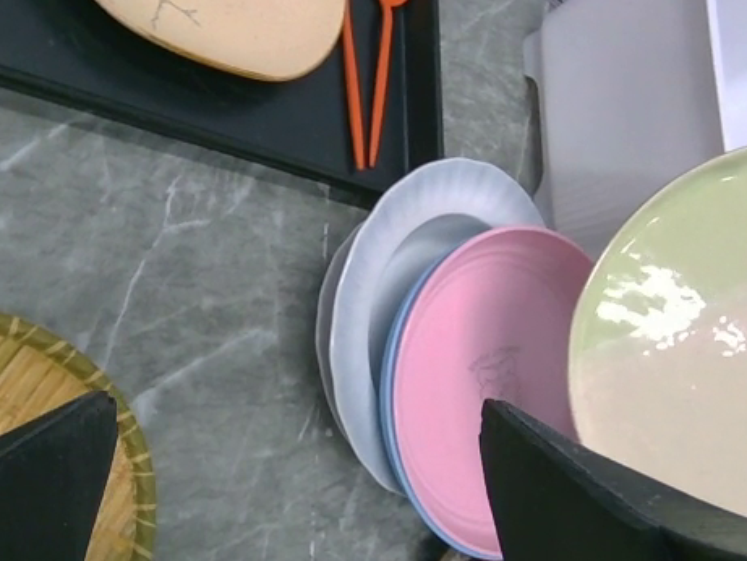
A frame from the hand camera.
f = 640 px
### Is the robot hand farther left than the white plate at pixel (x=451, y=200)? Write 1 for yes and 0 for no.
1

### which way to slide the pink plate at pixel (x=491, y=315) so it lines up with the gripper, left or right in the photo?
Left.

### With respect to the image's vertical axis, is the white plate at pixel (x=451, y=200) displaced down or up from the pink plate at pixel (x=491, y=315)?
Up.

